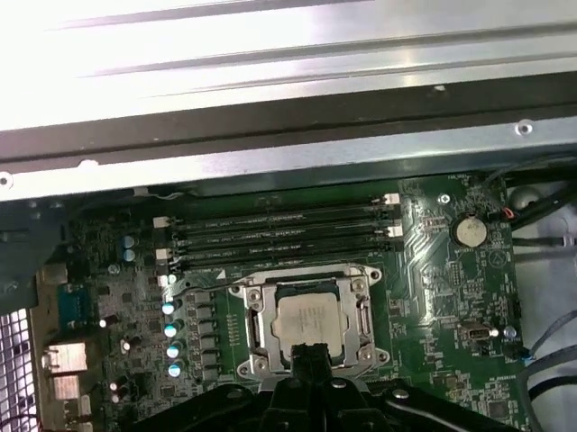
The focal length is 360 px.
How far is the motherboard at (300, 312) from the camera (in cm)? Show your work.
True size ≈ 30.4 cm
Edge pixels: (61, 327), (518, 300)
Apparent size = √((518 − 61)² + (327 − 300)²) = 458 px
Depth = focal length × true size ÷ apparent size = 360 × 30.4 ÷ 458 = 23.9 cm
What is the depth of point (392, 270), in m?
0.24
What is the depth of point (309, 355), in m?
0.14
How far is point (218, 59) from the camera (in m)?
0.27
